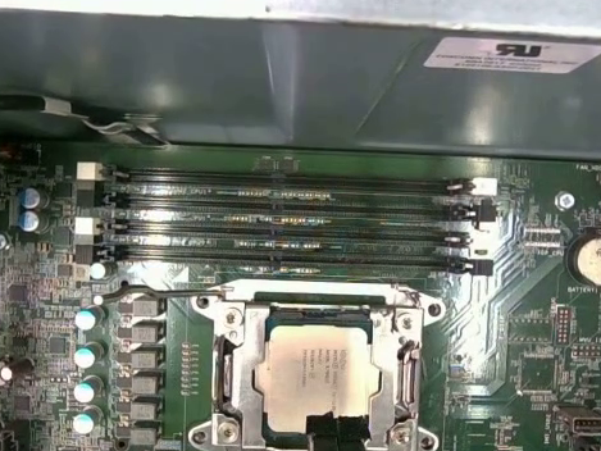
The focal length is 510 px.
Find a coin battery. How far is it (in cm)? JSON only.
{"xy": [600, 260], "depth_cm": 20.7}
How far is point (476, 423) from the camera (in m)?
0.214
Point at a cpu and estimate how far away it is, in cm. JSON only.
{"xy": [315, 370], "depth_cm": 20.3}
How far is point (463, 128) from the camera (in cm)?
16.8
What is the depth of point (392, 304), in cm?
20.7
